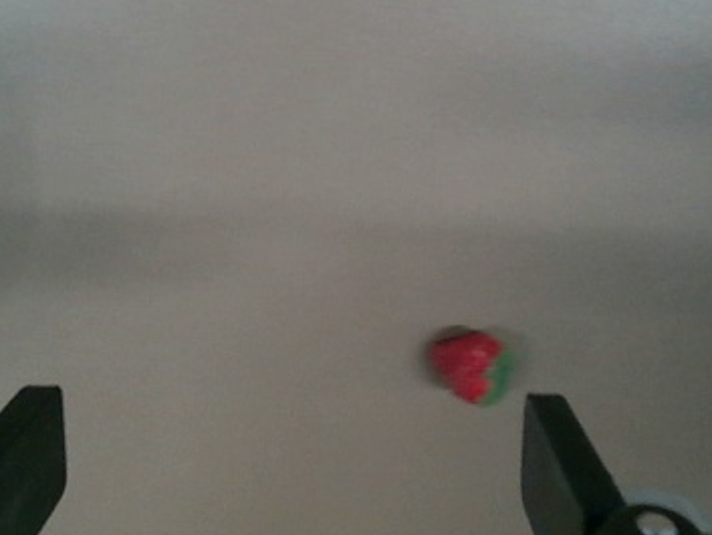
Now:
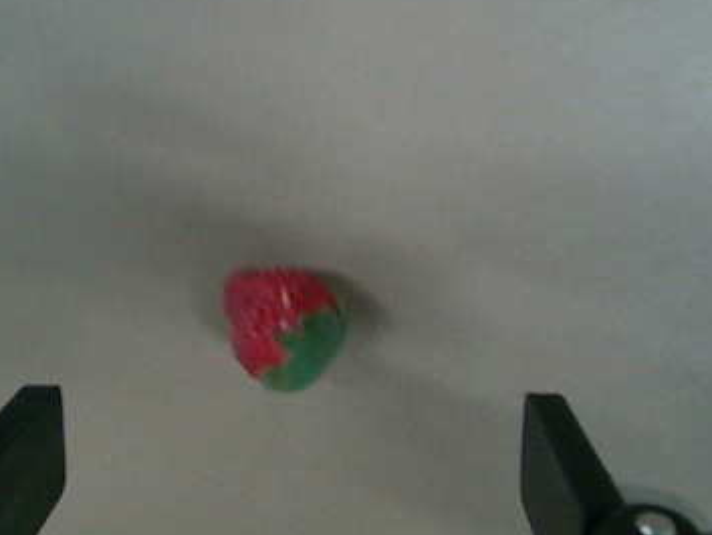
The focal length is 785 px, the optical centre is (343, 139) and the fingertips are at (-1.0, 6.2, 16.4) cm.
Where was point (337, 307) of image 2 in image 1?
[514, 352]
